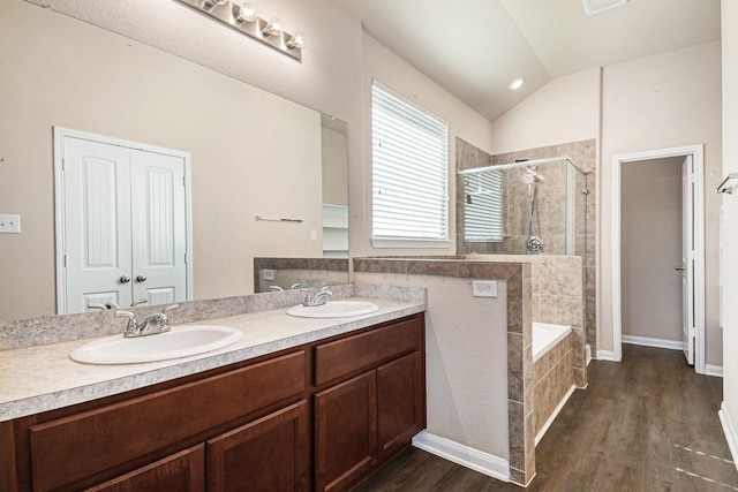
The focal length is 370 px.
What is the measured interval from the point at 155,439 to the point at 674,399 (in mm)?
3513

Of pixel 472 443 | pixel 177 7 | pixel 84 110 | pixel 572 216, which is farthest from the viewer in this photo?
pixel 572 216

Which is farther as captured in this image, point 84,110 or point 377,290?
point 377,290

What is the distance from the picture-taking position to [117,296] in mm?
1481

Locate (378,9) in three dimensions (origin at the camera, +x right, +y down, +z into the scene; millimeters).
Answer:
(67, -1604, 2537)

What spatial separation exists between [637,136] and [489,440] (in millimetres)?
3406

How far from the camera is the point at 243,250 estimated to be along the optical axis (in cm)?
194

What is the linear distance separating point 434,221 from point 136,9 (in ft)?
8.61

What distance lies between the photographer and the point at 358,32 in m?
2.62

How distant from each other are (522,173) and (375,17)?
6.68 feet

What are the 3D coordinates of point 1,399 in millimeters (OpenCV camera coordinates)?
(-842, 352, 857)

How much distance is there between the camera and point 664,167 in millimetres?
4254

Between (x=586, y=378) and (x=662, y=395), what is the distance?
1.70 ft

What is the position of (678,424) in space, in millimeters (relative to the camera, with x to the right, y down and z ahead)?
(2037, 1176, 2459)

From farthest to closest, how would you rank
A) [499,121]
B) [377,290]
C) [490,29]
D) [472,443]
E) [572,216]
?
[499,121] → [572,216] → [490,29] → [377,290] → [472,443]

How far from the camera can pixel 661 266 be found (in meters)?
4.31

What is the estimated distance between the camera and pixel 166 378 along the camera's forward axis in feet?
3.59

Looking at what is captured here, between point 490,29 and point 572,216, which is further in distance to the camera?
point 572,216

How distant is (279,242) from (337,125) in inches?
35.7

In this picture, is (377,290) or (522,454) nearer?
(522,454)

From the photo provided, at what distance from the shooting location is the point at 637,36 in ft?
11.0

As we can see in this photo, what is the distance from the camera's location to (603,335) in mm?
3910

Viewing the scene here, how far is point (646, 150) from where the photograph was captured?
12.0ft
